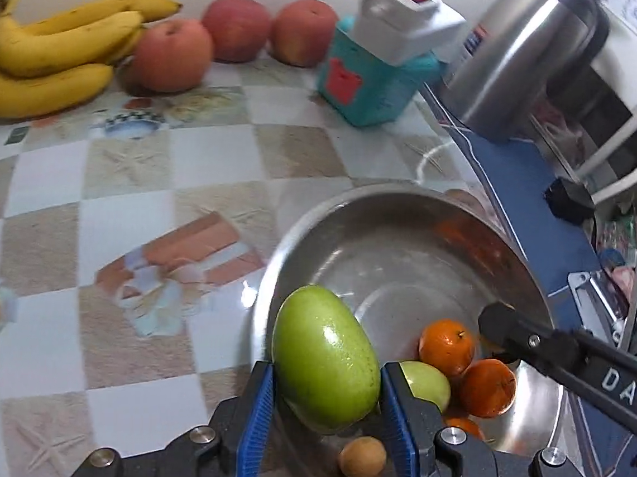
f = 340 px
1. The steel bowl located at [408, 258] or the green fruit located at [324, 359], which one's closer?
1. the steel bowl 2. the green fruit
2
